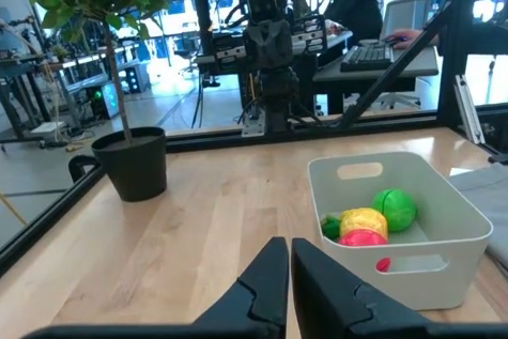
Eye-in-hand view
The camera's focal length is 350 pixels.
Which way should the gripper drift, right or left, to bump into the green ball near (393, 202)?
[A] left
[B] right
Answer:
B
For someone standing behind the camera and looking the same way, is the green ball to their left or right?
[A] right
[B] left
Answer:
A
